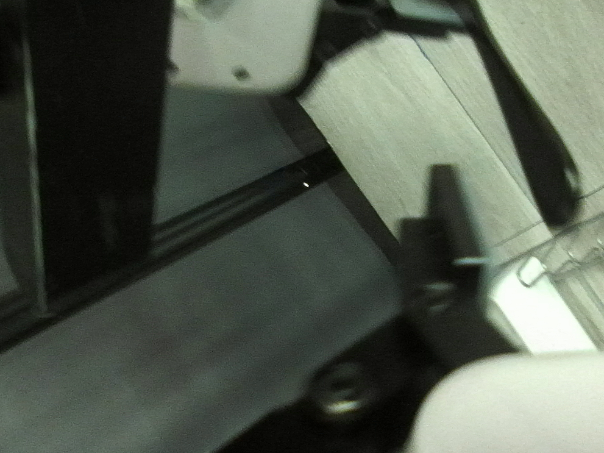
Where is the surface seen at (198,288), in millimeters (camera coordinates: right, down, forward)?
(-97, 58, 629)

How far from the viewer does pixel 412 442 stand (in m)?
0.077

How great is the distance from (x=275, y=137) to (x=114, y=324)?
1.030ft

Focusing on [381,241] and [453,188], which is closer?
[453,188]

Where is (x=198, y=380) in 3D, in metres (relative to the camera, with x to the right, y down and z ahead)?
(-0.090, 0.134, 0.583)

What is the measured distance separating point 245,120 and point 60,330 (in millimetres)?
334

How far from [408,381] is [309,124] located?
66.3 centimetres

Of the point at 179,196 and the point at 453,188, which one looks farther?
the point at 179,196

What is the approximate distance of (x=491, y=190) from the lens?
0.604 meters

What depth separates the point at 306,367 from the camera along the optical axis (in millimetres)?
639

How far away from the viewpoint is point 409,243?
134 millimetres

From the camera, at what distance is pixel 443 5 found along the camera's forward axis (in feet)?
0.889

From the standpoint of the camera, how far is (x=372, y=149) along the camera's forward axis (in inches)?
26.49

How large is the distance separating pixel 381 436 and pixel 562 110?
48.9cm

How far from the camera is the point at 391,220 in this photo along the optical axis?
69.4cm

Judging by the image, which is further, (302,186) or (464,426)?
(302,186)

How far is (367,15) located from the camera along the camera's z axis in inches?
10.42
